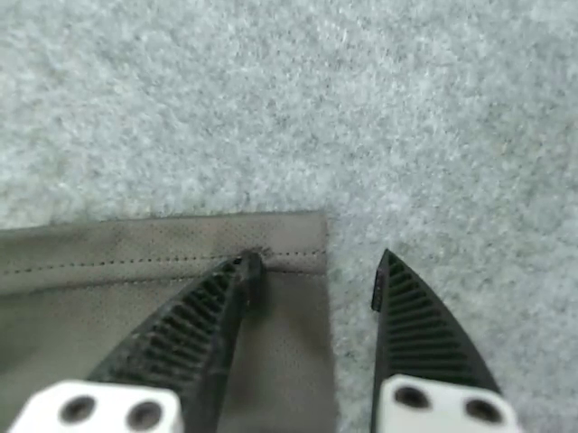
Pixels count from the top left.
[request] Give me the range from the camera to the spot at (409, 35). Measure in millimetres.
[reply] 130 mm
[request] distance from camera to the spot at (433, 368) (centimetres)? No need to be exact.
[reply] 8 cm
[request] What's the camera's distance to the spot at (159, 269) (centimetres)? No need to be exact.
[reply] 12 cm
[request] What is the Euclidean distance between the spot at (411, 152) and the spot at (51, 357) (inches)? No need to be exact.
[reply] 5 in
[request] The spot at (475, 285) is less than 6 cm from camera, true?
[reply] no
